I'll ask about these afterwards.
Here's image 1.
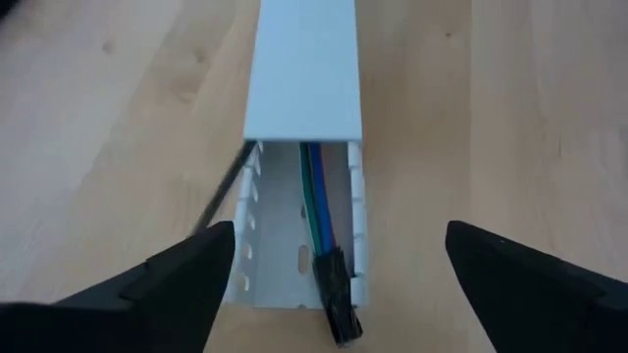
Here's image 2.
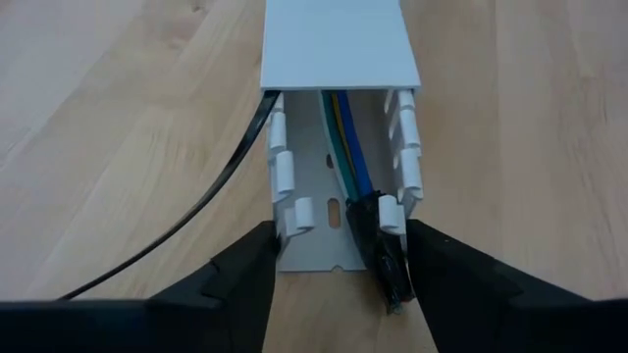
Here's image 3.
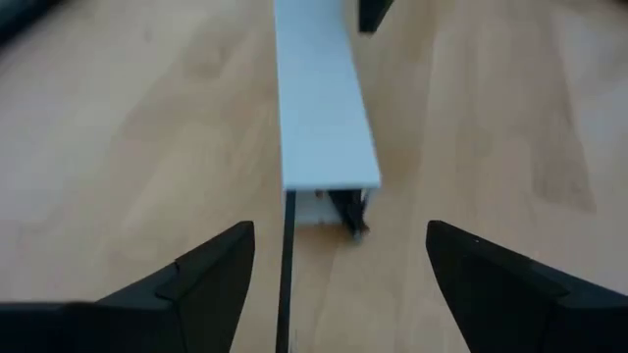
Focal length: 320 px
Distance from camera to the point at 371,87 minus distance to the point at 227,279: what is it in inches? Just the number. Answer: 6.8
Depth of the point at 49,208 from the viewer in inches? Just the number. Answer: 7.0
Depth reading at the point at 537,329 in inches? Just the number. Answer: 2.4
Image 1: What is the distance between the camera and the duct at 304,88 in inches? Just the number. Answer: 5.7
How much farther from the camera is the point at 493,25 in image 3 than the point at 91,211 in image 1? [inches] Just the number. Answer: 5.7
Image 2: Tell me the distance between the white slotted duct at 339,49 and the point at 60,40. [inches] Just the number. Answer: 6.8
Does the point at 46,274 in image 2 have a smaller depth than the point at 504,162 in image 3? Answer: Yes
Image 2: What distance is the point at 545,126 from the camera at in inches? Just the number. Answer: 6.0
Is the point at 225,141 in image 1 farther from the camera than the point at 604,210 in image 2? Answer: Yes
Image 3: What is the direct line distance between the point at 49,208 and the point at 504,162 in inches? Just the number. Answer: 11.6
